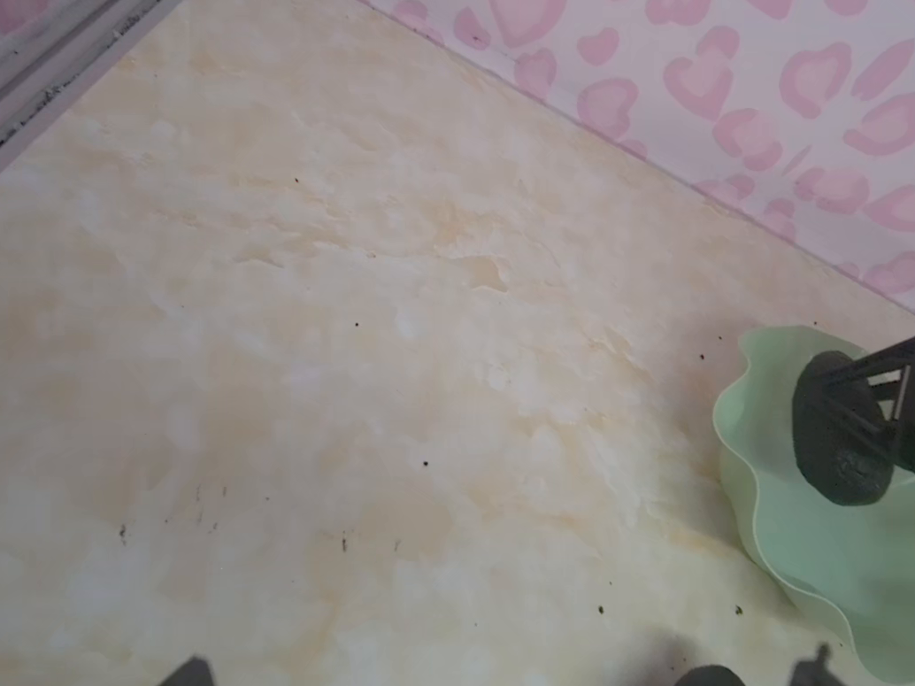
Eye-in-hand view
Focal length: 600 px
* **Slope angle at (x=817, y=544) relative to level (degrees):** 1
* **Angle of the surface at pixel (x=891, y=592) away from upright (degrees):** 33
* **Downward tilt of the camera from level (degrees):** 51
